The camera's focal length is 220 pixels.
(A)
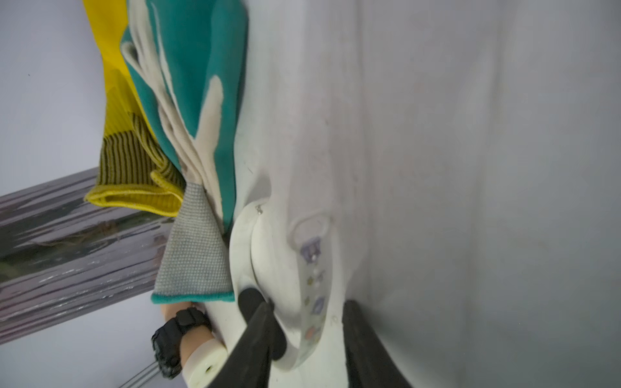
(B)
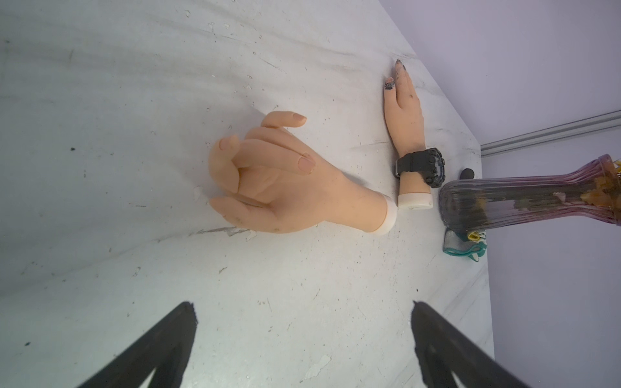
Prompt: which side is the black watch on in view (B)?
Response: right

